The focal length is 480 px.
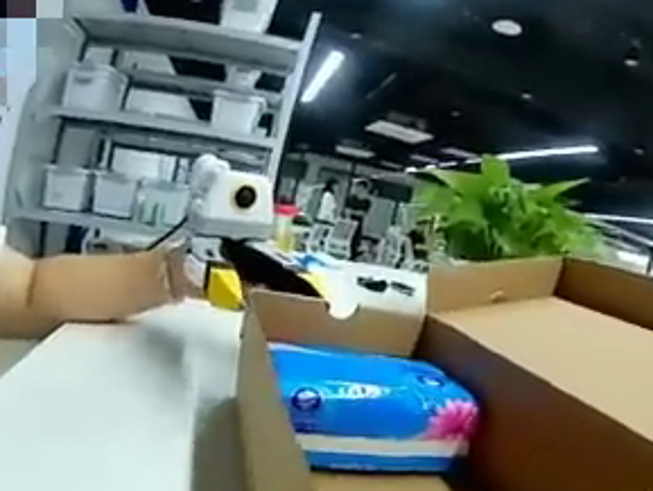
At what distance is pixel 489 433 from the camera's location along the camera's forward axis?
0.882 ft

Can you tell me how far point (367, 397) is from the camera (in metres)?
0.271

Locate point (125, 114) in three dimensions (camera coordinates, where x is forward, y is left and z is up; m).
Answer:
(2.381, 1.116, 0.734)

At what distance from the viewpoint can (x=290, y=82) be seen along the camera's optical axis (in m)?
2.552

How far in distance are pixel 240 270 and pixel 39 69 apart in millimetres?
2436

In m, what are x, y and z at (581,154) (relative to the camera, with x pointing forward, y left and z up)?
(4.767, -2.824, 1.107)

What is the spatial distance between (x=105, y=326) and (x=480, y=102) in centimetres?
476.8

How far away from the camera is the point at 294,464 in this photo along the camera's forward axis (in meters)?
0.119

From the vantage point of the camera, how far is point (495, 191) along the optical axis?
2.695 feet

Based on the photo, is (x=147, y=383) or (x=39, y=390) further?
(x=147, y=383)

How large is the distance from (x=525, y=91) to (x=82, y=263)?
171.35 inches

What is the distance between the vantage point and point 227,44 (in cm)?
256.9

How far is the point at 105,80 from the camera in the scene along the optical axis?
7.716 feet

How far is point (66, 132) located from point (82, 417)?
9.988 ft

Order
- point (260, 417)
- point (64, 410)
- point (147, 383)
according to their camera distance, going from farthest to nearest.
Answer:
point (147, 383) > point (64, 410) > point (260, 417)

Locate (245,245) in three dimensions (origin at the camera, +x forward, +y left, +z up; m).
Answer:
(0.455, 0.079, 0.001)

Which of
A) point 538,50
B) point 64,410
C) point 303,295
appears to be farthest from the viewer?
point 538,50

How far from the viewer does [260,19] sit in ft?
8.321

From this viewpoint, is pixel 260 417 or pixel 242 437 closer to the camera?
pixel 260 417

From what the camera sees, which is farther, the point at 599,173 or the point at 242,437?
the point at 599,173

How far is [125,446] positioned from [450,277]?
0.296 meters

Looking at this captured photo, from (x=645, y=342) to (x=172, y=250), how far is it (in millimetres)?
449

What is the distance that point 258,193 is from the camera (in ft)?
1.470
